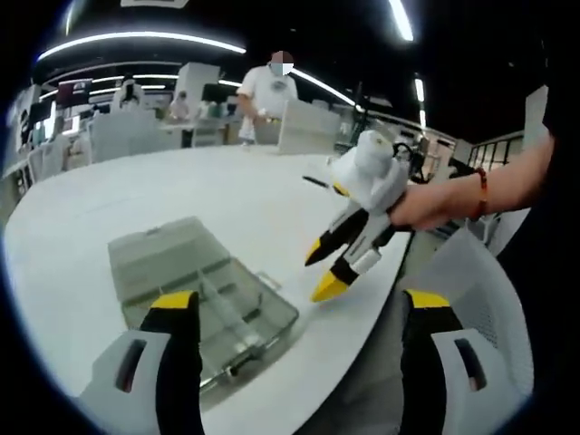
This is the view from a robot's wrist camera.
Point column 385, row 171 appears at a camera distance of 0.170 m.
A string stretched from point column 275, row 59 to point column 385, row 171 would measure 1.543 m.
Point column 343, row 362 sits 0.167 m from the camera.
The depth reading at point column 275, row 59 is 1.163 m.
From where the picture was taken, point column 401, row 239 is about 0.464 m away.
